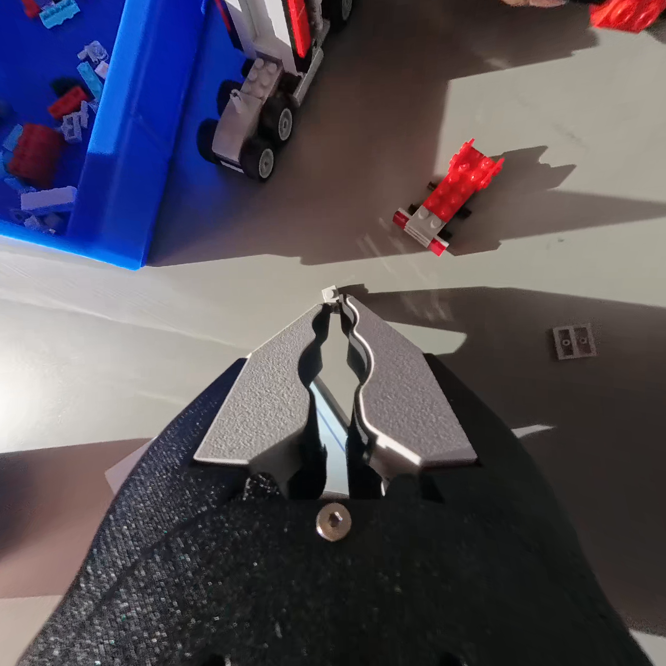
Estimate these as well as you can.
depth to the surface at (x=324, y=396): 15.2 cm.
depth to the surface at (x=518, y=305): 14.7 cm.
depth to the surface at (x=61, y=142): 17.2 cm.
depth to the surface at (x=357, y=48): 16.7 cm.
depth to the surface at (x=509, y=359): 14.5 cm.
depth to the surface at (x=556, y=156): 15.2 cm.
